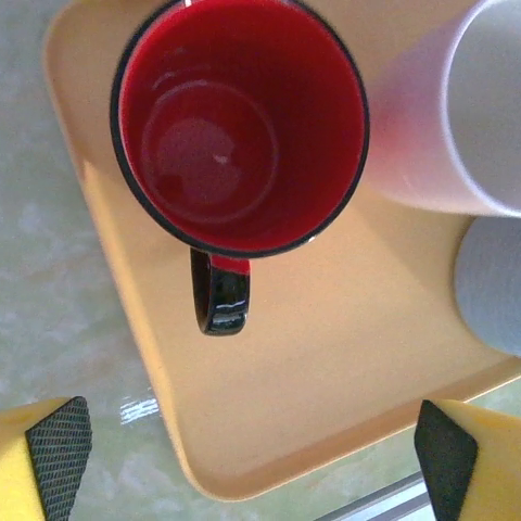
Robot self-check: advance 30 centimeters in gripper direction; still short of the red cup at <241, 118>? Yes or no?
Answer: No.
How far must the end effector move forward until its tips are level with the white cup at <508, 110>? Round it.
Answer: 14 centimeters.
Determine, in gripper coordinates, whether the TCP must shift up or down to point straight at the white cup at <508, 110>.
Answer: Go up.
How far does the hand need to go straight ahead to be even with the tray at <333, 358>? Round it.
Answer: 12 centimeters.
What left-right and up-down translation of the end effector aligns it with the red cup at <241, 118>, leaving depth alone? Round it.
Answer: Left by 1 centimeter, up by 3 centimeters.
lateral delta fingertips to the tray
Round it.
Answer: Right by 5 centimeters.
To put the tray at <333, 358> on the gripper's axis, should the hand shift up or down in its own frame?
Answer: Go down.
